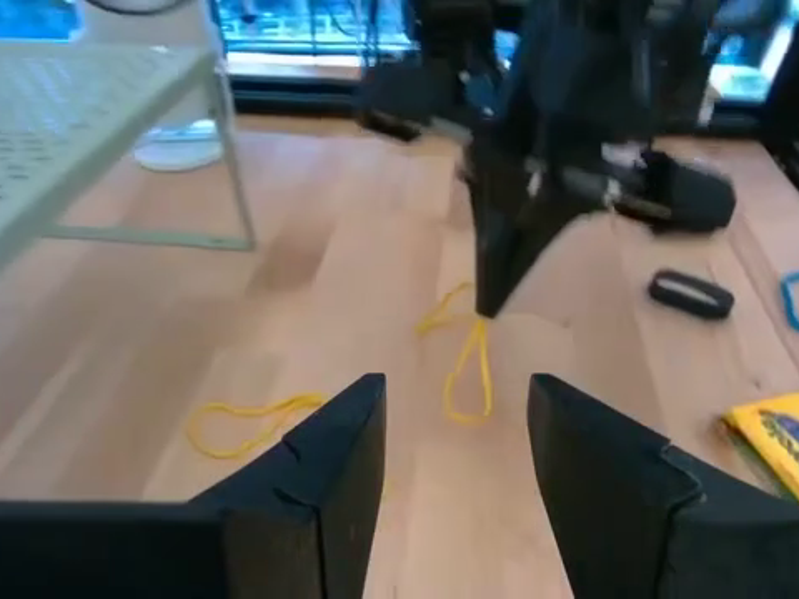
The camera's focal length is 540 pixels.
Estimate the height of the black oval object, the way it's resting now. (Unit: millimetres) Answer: 18
